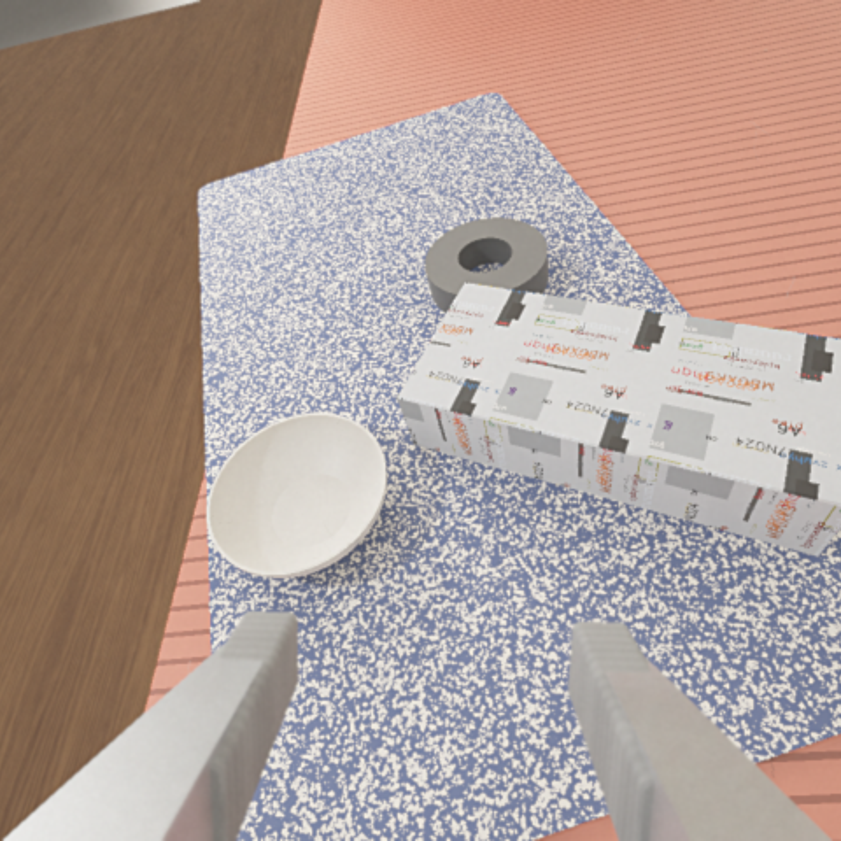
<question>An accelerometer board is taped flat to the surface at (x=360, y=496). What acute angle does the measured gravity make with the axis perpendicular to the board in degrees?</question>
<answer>27°</answer>
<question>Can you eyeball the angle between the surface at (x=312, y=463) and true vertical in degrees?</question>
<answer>63°</answer>
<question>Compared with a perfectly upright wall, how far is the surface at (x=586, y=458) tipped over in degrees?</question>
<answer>0°</answer>
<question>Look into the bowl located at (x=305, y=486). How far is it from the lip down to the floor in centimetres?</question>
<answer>2.1 centimeters</answer>
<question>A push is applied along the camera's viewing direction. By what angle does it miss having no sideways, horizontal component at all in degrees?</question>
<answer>39°</answer>
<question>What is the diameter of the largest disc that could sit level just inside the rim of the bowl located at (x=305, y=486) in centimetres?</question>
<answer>8.1 centimeters</answer>
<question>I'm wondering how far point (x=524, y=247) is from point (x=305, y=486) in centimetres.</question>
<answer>18.3 centimeters</answer>
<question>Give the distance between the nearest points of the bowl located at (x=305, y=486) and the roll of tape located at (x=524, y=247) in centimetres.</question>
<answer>9.8 centimeters</answer>
